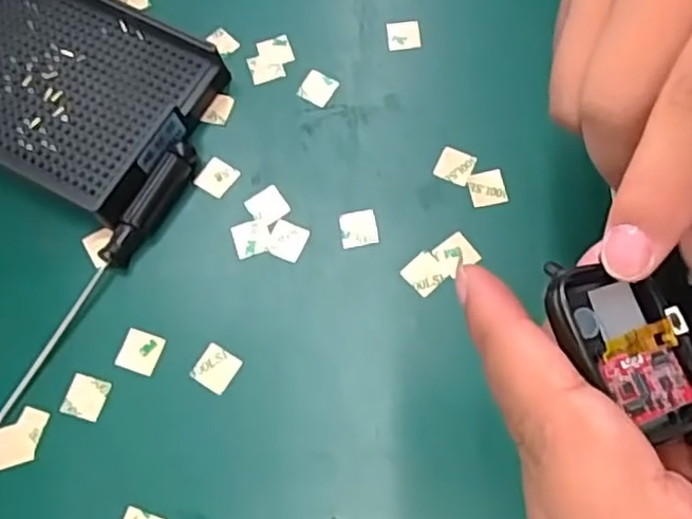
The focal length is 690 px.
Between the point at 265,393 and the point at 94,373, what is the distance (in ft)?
0.230

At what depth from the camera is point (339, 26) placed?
32.8 centimetres

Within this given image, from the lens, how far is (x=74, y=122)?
311mm

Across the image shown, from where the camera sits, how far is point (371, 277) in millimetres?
291

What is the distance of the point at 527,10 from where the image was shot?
32.4cm

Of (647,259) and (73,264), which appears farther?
(73,264)

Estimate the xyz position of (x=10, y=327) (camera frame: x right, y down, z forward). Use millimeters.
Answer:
(-137, 27, 299)

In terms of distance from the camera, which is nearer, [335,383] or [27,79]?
[335,383]

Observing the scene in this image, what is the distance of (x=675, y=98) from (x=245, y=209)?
194 mm

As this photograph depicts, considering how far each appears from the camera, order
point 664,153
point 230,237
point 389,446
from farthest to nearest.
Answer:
point 230,237 > point 389,446 > point 664,153

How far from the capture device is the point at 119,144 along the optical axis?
306mm

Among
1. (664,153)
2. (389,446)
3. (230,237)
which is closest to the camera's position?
(664,153)

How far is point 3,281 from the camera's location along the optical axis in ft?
1.004

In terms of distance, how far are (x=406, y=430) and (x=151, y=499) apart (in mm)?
98

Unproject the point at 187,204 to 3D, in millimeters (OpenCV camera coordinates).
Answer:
(-69, -24, 308)

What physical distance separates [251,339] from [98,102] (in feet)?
0.420

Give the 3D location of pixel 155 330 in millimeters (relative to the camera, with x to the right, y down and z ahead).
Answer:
(-77, 28, 292)

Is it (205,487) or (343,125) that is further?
(343,125)

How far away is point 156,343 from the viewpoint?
0.953 feet

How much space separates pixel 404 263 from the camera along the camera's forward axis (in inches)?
11.48

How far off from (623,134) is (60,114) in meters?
0.243

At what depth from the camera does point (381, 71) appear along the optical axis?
0.319 meters

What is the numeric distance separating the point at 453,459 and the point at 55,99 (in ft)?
0.753
